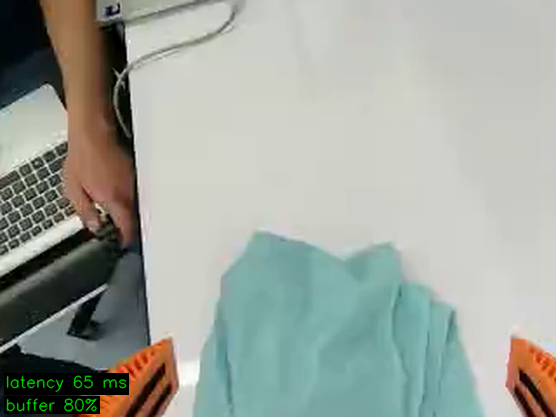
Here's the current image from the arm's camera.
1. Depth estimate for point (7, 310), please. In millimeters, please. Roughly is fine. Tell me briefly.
Close to 526 millimeters.
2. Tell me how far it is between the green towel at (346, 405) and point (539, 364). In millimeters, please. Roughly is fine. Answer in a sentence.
My estimate is 124 millimeters.
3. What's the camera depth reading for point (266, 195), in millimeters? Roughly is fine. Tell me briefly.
About 371 millimeters.
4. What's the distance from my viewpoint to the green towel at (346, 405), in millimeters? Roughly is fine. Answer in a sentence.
That's 228 millimeters.
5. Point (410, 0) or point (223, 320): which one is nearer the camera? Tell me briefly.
Point (223, 320), by the look of it.
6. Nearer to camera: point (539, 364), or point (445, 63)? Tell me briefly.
Looks like point (539, 364).
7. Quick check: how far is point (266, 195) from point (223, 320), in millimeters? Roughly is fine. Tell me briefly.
Looks like 129 millimeters.
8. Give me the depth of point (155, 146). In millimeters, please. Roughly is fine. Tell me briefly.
Estimated at 430 millimeters.
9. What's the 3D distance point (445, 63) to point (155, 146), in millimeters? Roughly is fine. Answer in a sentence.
My estimate is 290 millimeters.
